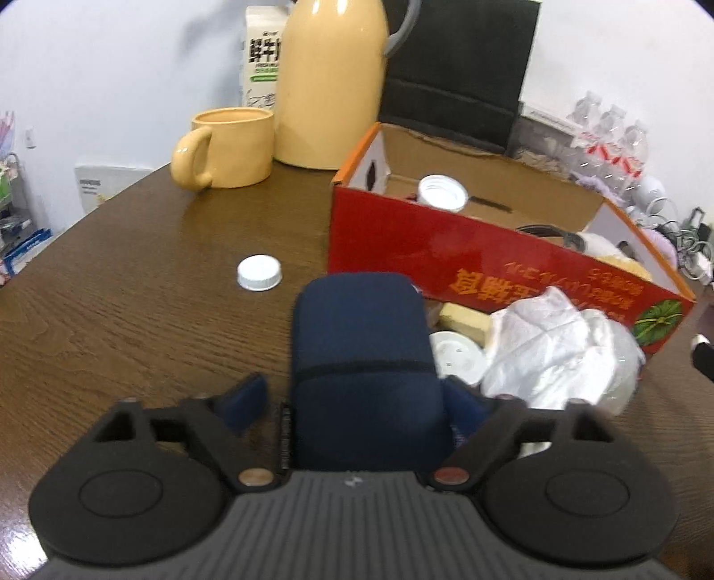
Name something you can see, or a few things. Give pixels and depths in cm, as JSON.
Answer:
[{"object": "white bottle cap", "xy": [260, 272], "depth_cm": 21.4}, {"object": "dark navy soft case", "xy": [364, 357], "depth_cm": 14.5}, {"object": "white round disc", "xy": [457, 357], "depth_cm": 18.1}, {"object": "brown table", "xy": [133, 277], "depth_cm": 20.9}, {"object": "yellow mug", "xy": [227, 147], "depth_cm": 29.8}]

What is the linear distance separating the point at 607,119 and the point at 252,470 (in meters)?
0.710

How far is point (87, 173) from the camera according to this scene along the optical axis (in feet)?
2.527

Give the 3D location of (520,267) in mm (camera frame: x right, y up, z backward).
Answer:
(106, 20, -196)

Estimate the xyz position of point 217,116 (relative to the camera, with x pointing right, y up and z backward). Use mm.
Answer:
(-166, 217, -332)

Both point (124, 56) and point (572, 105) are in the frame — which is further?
point (124, 56)

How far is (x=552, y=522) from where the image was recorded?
0.131 feet

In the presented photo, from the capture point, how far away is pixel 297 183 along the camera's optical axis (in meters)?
0.356

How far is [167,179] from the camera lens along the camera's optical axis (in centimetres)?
34.1

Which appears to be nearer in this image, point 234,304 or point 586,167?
point 234,304

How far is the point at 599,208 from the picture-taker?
1.156 feet

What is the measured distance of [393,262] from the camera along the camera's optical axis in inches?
8.40

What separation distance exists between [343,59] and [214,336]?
324mm

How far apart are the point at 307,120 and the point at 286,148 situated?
46 mm

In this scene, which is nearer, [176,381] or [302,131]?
[176,381]

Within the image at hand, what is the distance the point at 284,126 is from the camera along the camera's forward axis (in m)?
0.365

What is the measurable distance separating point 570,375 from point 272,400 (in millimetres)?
144

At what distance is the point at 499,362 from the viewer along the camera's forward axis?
175 millimetres
